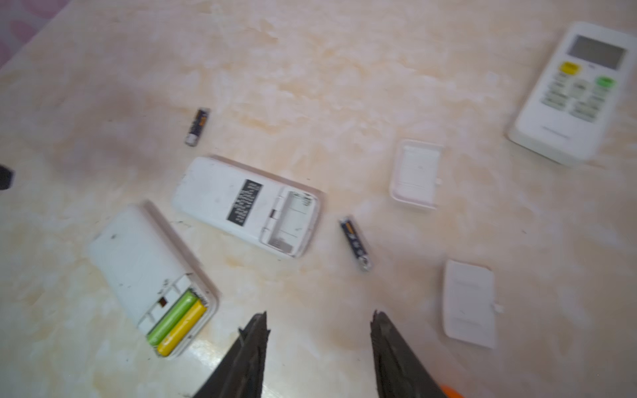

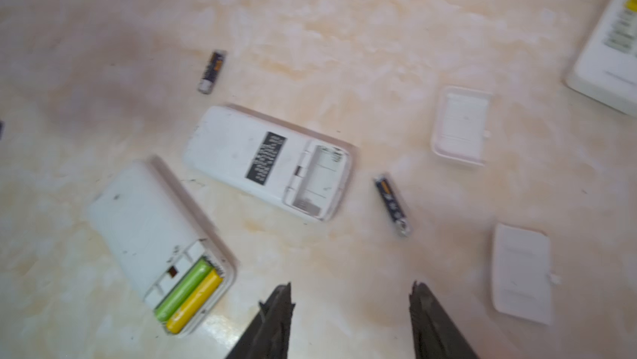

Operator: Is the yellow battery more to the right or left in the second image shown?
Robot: left
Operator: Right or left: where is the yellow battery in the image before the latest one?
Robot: left
